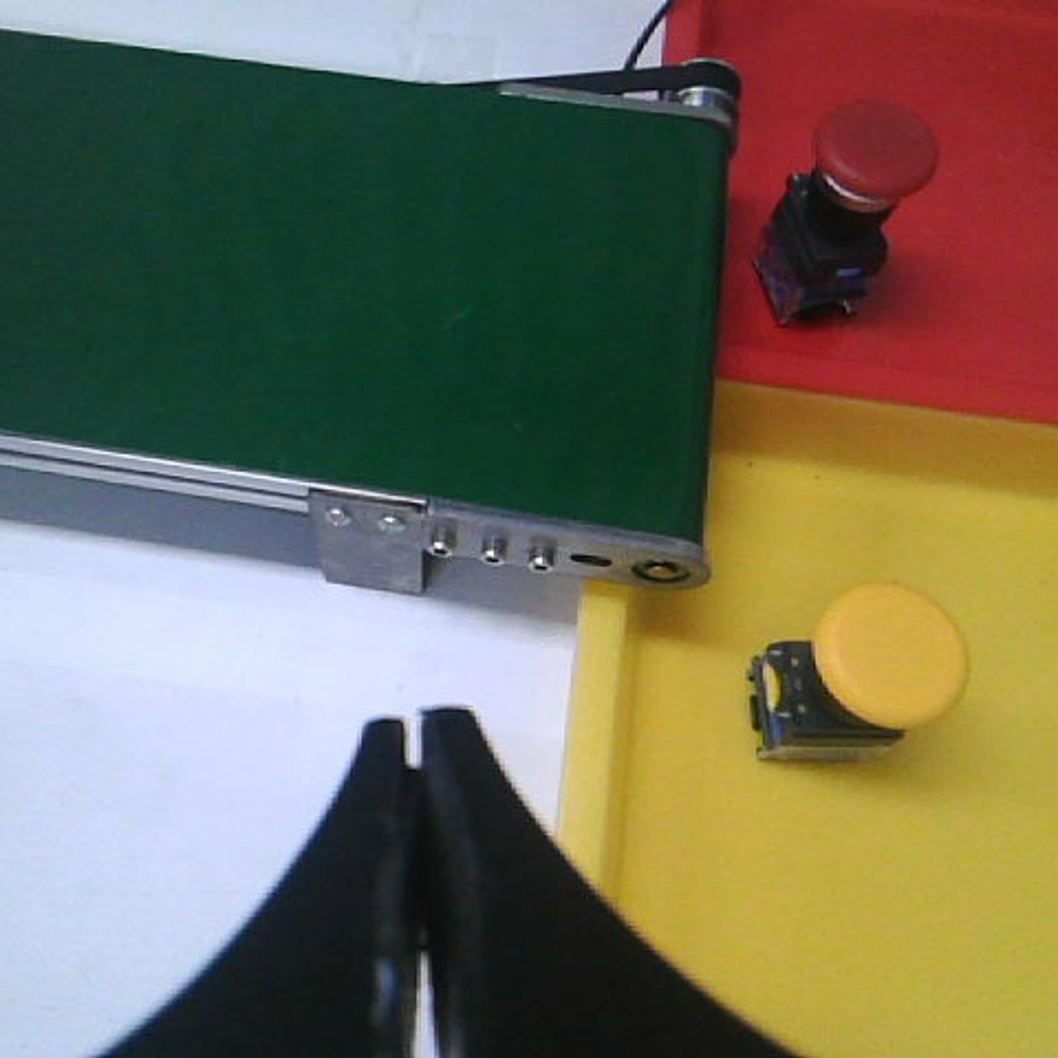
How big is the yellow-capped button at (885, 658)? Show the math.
True size ≈ 3.7 cm
Edges: (841, 703), (938, 606)
Size in the image = √((938 - 841)² + (703 - 606)²) = 137 px
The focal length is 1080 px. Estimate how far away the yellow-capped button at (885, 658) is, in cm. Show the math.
Depth = focal length · true size / size in the image = 1080 · 3.7 / 137 = 29.2 cm
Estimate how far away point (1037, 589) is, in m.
0.363
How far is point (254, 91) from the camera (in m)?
0.359
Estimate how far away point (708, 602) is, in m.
0.363
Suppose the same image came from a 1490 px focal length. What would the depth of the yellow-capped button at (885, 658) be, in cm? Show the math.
Depth = focal length · true size / size in the image = 1490 · 3.7 / 137 = 40.2 cm
